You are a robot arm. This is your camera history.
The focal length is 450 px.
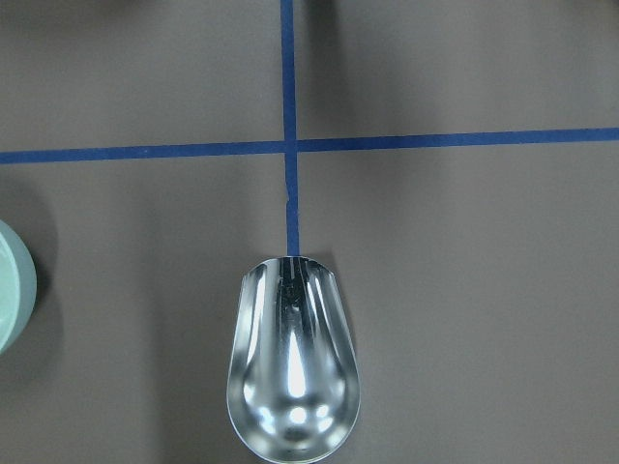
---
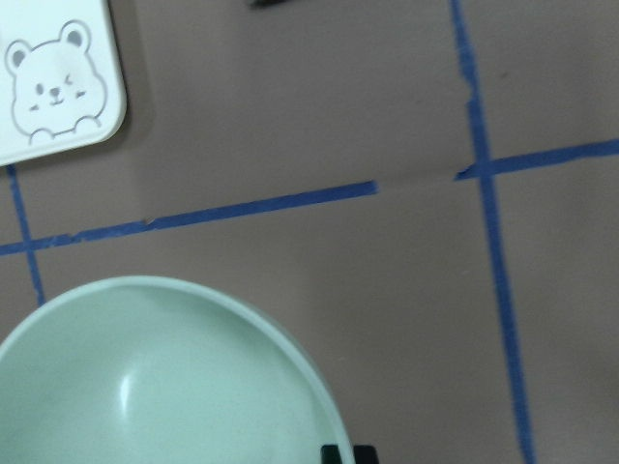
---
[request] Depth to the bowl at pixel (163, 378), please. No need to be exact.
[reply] about 19 cm
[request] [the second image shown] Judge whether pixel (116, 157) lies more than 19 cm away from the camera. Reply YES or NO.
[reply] YES
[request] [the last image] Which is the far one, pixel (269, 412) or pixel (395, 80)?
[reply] pixel (395, 80)
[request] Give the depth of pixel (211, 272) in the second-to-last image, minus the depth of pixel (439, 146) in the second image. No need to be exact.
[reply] 6 cm
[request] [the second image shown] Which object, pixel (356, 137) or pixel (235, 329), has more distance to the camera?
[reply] pixel (356, 137)
